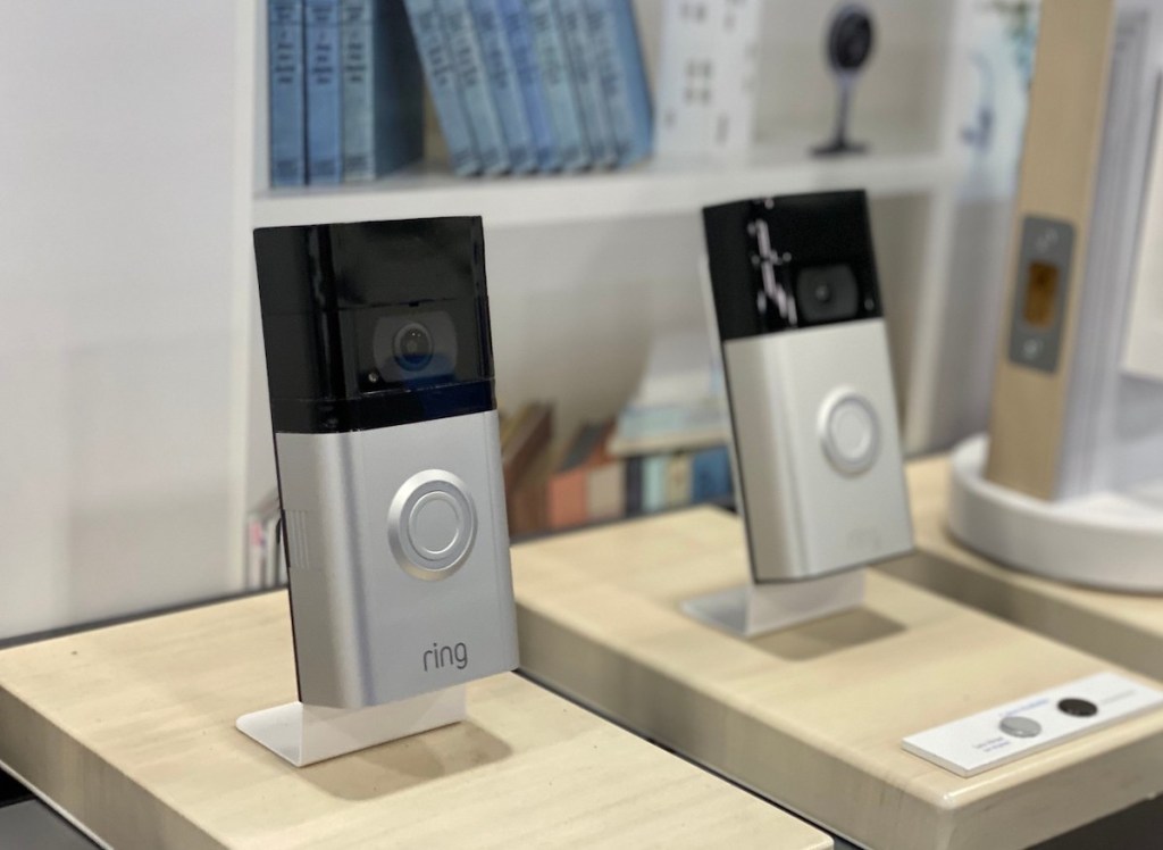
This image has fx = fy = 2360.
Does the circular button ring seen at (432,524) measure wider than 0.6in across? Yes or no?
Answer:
Yes.
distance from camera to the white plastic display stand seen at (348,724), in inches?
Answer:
26in.
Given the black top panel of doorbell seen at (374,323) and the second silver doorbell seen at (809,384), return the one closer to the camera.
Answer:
The black top panel of doorbell.
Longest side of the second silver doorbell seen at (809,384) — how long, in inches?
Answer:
5in.
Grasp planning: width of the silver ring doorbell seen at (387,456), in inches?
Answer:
2in.
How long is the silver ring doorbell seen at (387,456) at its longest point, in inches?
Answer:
5in.
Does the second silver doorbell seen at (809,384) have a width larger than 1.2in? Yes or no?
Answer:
Yes.
